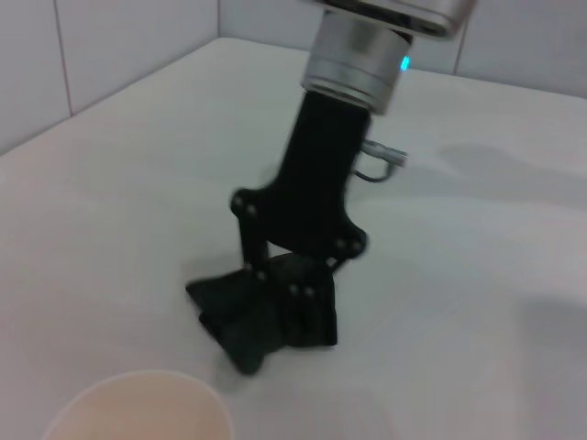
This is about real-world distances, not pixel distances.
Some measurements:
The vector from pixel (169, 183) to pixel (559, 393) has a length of 0.37 metres.
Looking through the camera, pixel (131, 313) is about 0.39 metres away.
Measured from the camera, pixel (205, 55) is 0.85 metres away.
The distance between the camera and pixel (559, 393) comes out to 0.36 metres.
